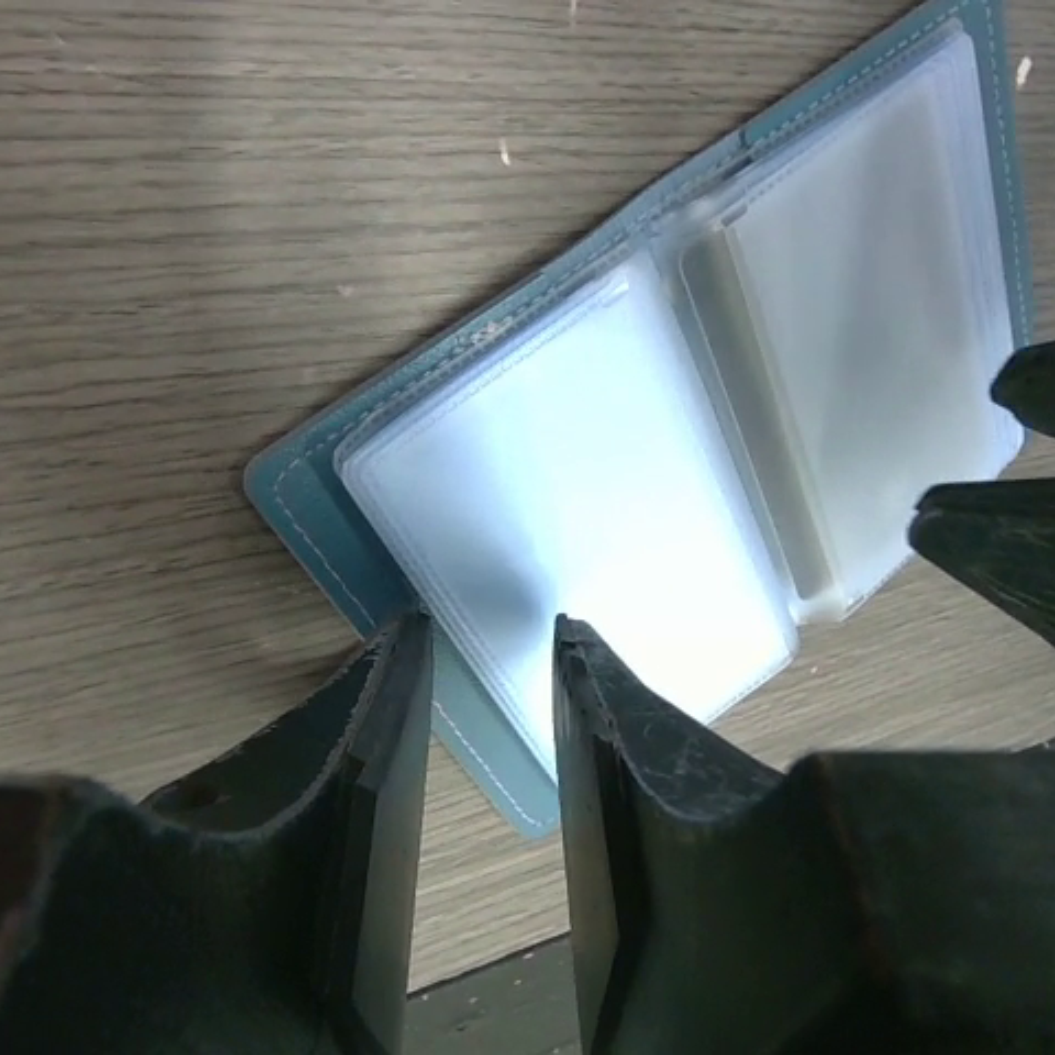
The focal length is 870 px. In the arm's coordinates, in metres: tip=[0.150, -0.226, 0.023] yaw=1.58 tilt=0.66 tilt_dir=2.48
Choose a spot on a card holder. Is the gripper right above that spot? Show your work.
Card holder: at (678, 445)
Going straight down, the gripper lands at: (481, 630)
Gap right in the image ≈ 0.039 m
Gap up in the image ≈ 0.029 m
Image right, in the arm's axes = (cos(yaw), sin(yaw)) = (cos(1.58), sin(1.58)) = (-0.009, 1.000)
Image up, in the arm's axes = (-sin(yaw), cos(yaw)) = (-1.000, -0.009)
Move = gap right * image right + gap up * image up = 0.039 * (-0.009, 1.000) + 0.029 * (-1.000, -0.009) = (-0.029, 0.039) m
New position = tip + move = (0.150, -0.226) + (-0.029, 0.039) = (0.121, -0.187) m
Length of the move = sqrt((-0.029)^2 + 0.039^2) = 0.049 m
Lined up (within 0.02 m)? 0.049 >= 0.02, so no
